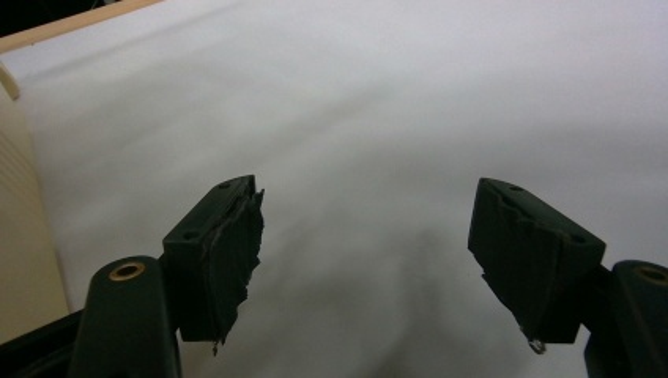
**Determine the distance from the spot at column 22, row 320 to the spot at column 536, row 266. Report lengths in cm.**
About 16.9 centimetres.

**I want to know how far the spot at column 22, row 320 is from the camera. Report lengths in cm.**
About 12.4 centimetres.

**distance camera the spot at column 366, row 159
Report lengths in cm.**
About 20.5 centimetres.

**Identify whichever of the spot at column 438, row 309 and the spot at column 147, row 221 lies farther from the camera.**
The spot at column 147, row 221.

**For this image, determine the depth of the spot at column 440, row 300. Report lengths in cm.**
About 15.1 centimetres.

